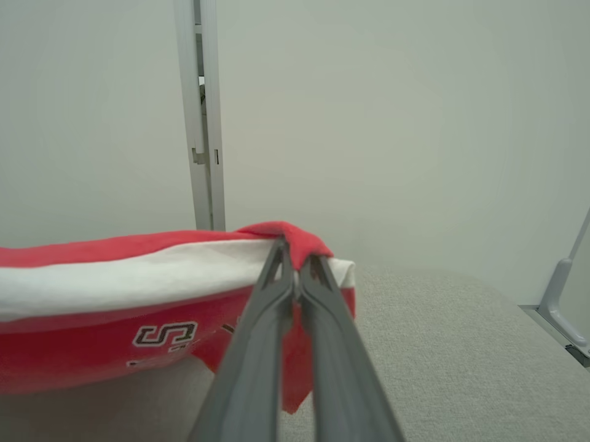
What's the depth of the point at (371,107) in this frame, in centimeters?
Approx. 68.3 cm.
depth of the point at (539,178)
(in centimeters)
Approx. 75.2 cm.
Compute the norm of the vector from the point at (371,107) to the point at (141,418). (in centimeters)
Approx. 67.4 cm.
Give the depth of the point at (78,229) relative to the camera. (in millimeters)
Approx. 771 mm.
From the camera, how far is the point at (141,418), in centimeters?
Approx. 24.2 cm.
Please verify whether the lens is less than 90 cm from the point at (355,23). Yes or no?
Yes.
